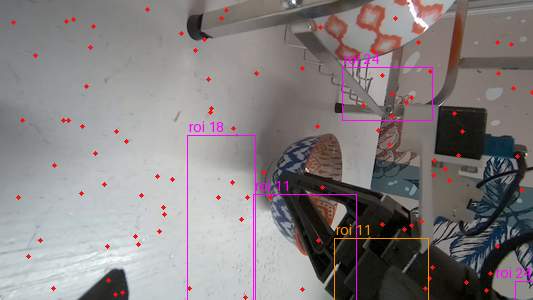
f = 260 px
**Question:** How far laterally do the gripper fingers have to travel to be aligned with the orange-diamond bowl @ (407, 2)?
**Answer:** Right by 0.084 metres

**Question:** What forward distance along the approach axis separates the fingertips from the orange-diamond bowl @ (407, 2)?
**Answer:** ~0.090 metres

